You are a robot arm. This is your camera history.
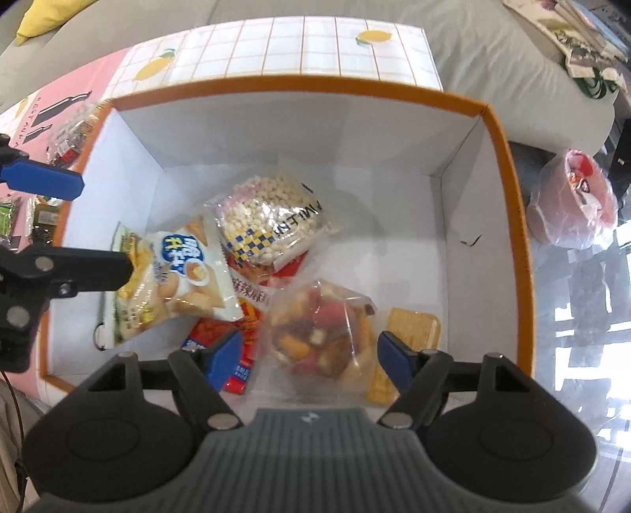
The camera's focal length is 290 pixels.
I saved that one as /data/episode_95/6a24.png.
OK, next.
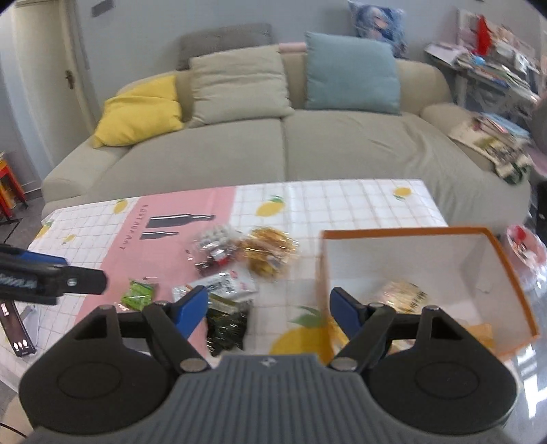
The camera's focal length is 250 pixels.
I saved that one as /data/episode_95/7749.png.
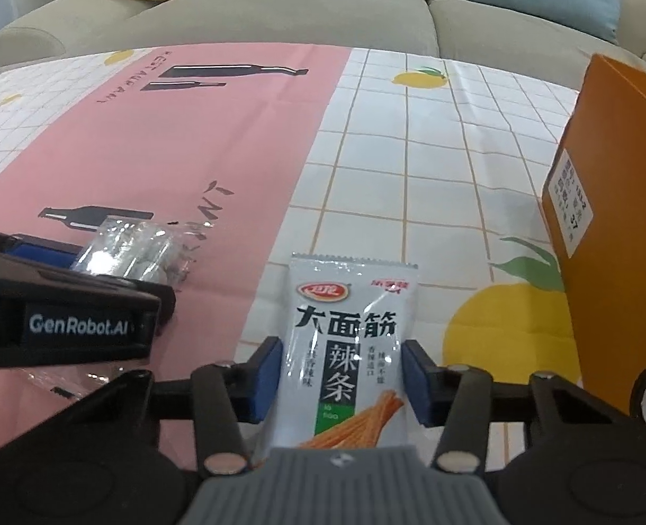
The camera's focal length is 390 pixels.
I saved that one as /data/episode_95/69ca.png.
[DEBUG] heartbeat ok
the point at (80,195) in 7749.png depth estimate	776mm
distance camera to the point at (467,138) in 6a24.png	196mm
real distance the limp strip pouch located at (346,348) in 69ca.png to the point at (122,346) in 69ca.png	78mm
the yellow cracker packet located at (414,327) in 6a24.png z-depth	189mm
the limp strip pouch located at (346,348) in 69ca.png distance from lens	142mm
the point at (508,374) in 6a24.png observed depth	68mm
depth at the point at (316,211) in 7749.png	547mm
